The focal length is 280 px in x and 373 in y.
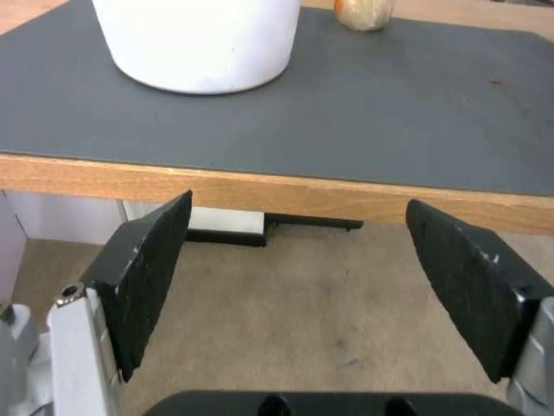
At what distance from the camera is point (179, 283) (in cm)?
102.3

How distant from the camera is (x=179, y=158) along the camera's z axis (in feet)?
0.660

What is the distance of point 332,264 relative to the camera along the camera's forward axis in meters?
1.129

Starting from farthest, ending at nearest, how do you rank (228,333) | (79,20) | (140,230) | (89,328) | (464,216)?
(228,333), (79,20), (464,216), (140,230), (89,328)

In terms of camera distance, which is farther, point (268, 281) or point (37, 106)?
point (268, 281)

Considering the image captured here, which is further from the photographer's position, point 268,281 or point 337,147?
point 268,281

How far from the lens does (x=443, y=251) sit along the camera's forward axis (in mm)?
104

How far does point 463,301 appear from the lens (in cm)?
9.5

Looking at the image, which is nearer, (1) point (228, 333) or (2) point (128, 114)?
(2) point (128, 114)

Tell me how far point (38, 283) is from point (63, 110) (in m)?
1.102

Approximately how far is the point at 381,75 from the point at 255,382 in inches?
29.02

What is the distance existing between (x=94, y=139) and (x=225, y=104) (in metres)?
0.104

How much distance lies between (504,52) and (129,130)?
20.19 inches

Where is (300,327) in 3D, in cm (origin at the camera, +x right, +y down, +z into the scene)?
(8.0, 29.2, 94.1)

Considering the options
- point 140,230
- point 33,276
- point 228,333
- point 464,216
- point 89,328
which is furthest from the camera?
point 33,276

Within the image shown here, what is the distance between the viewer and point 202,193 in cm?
20.3

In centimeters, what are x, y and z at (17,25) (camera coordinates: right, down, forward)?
(-30.0, -16.2, 32.6)

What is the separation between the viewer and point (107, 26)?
0.239m

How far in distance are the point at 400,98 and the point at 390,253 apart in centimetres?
99.7

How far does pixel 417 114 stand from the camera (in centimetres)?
27.0

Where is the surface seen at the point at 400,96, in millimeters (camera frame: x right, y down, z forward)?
(130, -89, 293)

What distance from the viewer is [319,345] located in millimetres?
910

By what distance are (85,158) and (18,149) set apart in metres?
0.045
